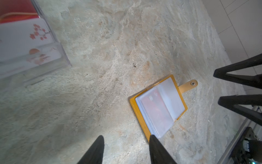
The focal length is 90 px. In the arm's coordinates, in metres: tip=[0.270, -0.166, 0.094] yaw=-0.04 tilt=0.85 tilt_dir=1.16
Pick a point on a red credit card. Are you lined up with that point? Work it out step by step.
Red credit card: pixel (156, 108)
Going straight down, the gripper lands at: (107, 130)
Error right in the picture ≈ 0.109 m
Error up in the picture ≈ 0.041 m
Picture right, in the arm's axes = (cos(yaw), sin(yaw)) = (cos(-0.04), sin(-0.04)) = (0.999, -0.040)
Picture up, in the arm's axes = (-sin(yaw), cos(yaw)) = (0.040, 0.999)
Move = error right · picture right + error up · picture up = 0.109 · (0.999, -0.040) + 0.041 · (0.040, 0.999) = (0.111, 0.037) m
Goal = tip + move = (0.270, -0.166) + (0.111, 0.037) = (0.381, -0.129) m
Length of the move = √(0.111² + 0.037²) = 0.117 m
Lined up (within 0.02 m)? 0.117 ≥ 0.02, so no
